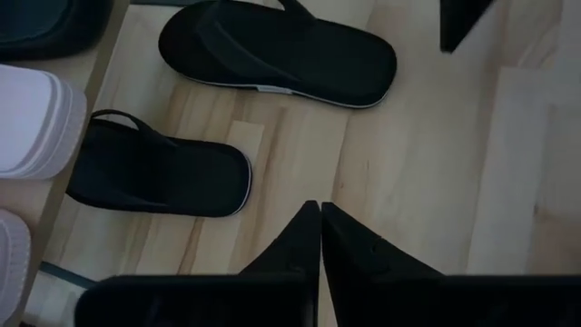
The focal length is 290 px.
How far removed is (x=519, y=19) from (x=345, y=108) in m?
0.20

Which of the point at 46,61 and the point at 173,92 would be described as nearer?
the point at 46,61

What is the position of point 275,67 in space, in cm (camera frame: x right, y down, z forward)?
(-1.9, -11.4, 33.8)

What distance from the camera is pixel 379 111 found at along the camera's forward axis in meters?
0.32

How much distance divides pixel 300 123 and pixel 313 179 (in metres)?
0.07

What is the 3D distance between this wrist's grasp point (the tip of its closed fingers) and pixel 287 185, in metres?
0.22

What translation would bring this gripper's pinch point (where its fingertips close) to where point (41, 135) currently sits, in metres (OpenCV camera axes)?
(-0.174, -0.039, 0.081)

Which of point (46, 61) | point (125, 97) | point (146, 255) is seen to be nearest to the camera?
point (46, 61)

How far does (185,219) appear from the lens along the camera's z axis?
1.155 feet

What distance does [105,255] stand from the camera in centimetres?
36.6

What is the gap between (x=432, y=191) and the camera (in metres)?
0.30

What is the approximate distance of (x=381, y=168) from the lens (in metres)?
0.31

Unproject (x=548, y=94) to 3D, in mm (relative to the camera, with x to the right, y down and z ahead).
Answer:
(257, -72, 291)

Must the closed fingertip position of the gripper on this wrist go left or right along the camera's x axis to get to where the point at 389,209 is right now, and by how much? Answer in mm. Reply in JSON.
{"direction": "right", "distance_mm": 91}

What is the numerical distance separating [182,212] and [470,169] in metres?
0.31

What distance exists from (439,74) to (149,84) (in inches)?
14.42

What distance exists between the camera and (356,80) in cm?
32.1

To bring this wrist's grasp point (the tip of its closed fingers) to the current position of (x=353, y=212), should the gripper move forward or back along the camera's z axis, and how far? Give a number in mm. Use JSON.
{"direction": "forward", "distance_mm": 202}

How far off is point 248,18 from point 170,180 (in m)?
0.22

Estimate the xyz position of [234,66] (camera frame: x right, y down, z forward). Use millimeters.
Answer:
(-69, -120, 353)

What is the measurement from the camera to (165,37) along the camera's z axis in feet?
1.24

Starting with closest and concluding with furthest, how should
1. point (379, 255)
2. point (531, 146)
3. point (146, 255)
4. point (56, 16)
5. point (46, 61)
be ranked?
point (379, 255), point (56, 16), point (46, 61), point (531, 146), point (146, 255)

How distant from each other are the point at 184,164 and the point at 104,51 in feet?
0.47

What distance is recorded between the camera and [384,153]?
31.5 centimetres

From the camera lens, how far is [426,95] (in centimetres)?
31.6

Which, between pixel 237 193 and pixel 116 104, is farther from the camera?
pixel 116 104
